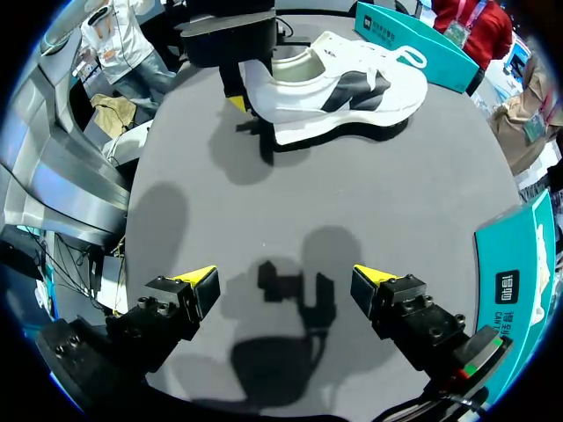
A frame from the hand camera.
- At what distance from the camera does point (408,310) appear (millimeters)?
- 55 millimeters
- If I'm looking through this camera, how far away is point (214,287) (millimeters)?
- 100 millimeters
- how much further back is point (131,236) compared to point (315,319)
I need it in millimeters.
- 47 millimeters
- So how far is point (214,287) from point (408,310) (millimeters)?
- 105 millimeters
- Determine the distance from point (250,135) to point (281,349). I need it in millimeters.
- 306 millimeters
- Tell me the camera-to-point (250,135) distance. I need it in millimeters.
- 278 millimeters
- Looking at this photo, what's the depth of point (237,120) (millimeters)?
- 292 millimeters
